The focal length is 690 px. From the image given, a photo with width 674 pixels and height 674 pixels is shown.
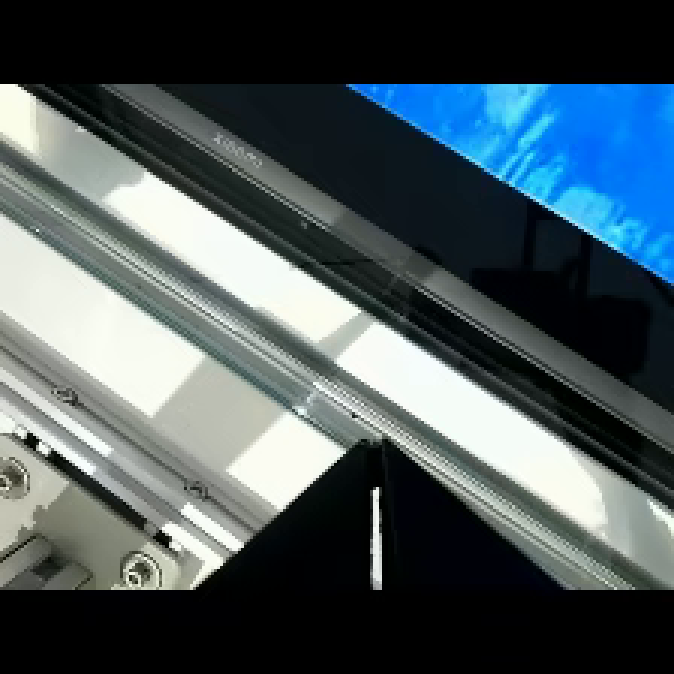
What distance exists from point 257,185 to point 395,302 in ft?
0.247

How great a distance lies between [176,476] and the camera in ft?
1.016

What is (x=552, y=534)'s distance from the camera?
0.938 feet

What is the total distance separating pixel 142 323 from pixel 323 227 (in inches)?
3.63

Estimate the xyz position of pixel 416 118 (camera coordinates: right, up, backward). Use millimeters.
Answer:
(46, 96, -260)

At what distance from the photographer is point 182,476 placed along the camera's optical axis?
1.020 feet

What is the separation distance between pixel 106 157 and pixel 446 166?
0.144 metres

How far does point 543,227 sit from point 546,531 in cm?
12.4

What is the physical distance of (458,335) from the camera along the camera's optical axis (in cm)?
28.0

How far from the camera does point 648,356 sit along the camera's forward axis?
0.262 m

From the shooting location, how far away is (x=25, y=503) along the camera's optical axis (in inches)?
12.56

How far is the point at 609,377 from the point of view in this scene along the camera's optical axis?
0.878 ft

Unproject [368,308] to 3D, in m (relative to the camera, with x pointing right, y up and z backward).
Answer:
(0.031, 0.028, -0.287)

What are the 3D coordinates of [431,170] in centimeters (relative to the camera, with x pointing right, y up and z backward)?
(5.3, 7.9, -26.6)

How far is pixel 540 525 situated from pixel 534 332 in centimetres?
8.1

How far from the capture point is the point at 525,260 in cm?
26.5

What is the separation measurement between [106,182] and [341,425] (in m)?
0.147

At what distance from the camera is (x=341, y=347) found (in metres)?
0.292
